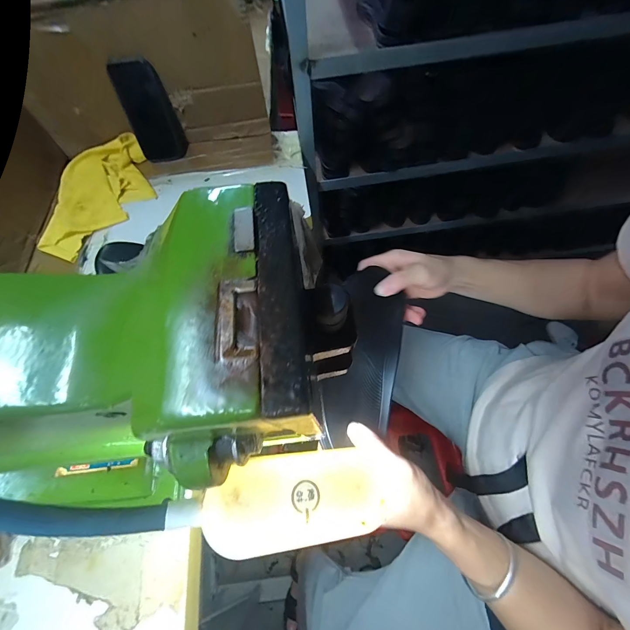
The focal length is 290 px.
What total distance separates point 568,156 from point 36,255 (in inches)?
49.55

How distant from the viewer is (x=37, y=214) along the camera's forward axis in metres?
0.598

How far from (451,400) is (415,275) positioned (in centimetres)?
28.5

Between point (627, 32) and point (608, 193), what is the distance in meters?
0.508

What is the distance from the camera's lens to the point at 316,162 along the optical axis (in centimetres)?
69.9

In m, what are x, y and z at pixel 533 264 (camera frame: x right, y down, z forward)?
(0.287, -0.067, 0.378)

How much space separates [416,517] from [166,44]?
2.758ft

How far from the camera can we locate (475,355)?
1.682 ft

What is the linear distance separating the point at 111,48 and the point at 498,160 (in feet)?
2.851

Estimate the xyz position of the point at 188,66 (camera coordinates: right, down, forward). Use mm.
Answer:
(-255, -500, 579)

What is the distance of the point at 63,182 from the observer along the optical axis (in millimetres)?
627

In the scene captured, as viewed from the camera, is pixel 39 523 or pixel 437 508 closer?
pixel 39 523

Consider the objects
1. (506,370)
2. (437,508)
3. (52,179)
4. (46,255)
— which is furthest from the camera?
(52,179)

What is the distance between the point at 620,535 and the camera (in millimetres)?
192

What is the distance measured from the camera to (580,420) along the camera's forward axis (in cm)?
25.3

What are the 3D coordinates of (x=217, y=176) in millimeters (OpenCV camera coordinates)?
(-214, -303, 630)

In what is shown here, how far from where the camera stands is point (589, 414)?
245 millimetres

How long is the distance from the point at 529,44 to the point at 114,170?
84.2 cm

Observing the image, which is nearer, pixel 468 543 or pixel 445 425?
pixel 468 543

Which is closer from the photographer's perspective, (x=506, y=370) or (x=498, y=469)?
(x=498, y=469)

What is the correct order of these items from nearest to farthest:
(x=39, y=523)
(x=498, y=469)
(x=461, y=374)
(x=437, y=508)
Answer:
(x=39, y=523) → (x=437, y=508) → (x=498, y=469) → (x=461, y=374)

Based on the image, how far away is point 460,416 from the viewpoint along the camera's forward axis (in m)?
0.494

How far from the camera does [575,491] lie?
9.25 inches
